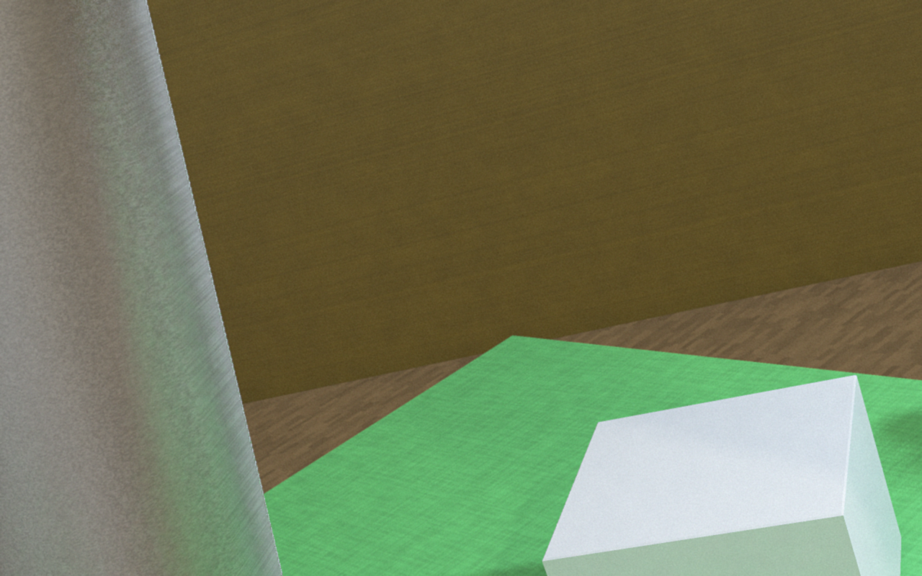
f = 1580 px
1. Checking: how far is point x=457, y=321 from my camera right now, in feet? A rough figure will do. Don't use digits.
Twelve feet.
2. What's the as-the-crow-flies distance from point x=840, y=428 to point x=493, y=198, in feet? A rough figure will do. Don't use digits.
Ten feet.
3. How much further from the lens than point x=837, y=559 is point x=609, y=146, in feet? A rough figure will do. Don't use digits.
Nine feet.
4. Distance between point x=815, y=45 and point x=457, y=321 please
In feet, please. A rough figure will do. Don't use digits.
Three feet.
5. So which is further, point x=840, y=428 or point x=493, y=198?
Point x=493, y=198.
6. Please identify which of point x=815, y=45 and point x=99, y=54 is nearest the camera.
Point x=99, y=54.
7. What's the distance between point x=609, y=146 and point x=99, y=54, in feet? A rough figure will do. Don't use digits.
Eleven feet.
